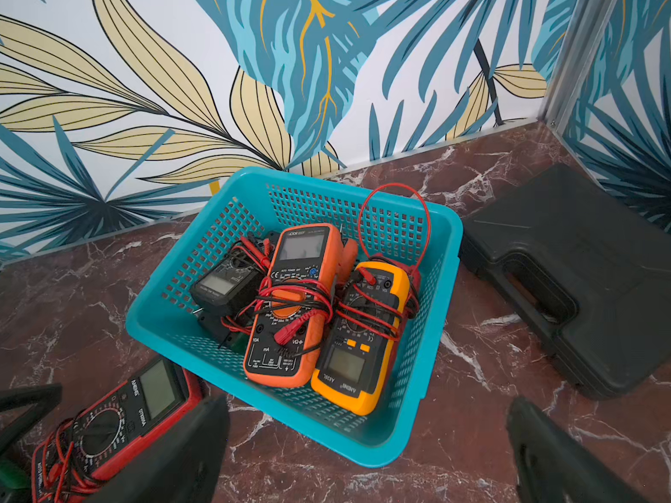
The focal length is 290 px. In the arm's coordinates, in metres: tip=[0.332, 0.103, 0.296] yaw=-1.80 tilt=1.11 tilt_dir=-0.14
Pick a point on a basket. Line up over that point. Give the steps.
Basket: at (270, 401)
Where the gripper would land: (400, 449)
Gap right in the picture ≈ -0.119 m
Gap up in the picture ≈ 0.037 m
Picture right, in the arm's axes = (cos(yaw), sin(yaw)) = (cos(-1.80), sin(-1.80)) = (-0.227, -0.974)
Picture up, in the arm's axes = (-sin(yaw), cos(yaw)) = (0.974, -0.227)
Move = gap right × picture right + gap up × picture up = -0.119 × (-0.227, -0.974) + 0.037 × (0.974, -0.227) = (0.063, 0.108) m
Target = tip + move = (0.332, 0.103) + (0.063, 0.108) = (0.395, 0.211) m
Distance to move = √(0.063² + 0.108²) = 0.125 m
Already lined up (within 0.02 m)? 0.125 ≥ 0.02, so no
